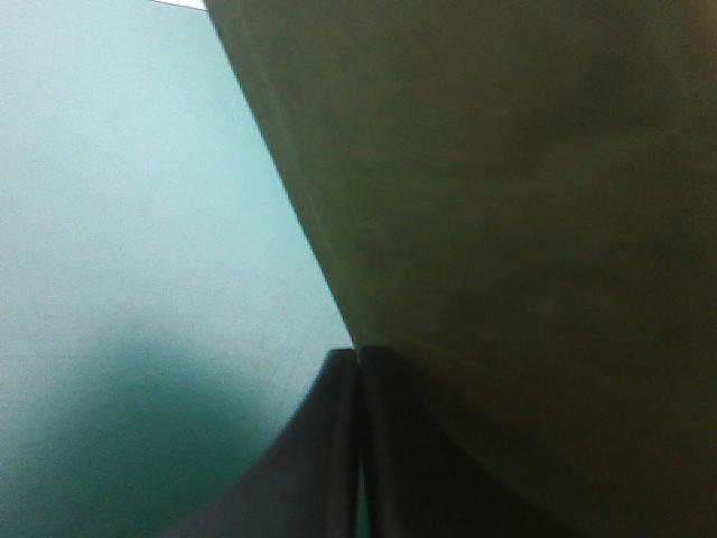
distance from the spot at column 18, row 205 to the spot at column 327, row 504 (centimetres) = 38.2
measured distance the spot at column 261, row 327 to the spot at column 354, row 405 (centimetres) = 35.2
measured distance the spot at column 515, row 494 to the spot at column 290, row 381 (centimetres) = 37.2
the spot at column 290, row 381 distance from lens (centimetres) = 42.3
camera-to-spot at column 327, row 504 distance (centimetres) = 6.5
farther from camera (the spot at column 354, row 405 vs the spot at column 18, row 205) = spot at column 18, row 205
